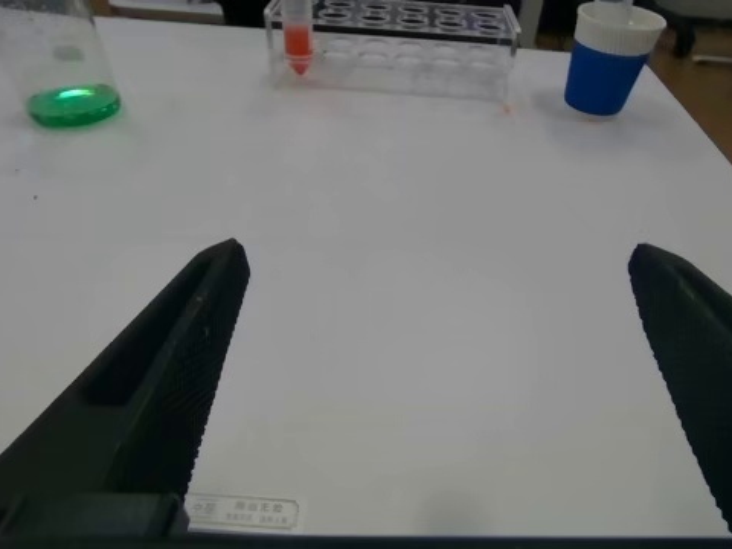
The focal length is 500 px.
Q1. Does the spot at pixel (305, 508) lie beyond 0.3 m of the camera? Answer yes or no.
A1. No.

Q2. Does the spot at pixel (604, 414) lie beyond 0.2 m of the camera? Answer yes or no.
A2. Yes.

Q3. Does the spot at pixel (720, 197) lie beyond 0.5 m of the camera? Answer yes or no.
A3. No.

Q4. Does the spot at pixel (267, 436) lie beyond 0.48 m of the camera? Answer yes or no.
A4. No.

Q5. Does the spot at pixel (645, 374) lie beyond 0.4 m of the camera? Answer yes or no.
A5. No.

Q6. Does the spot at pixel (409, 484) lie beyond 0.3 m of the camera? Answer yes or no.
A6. No.

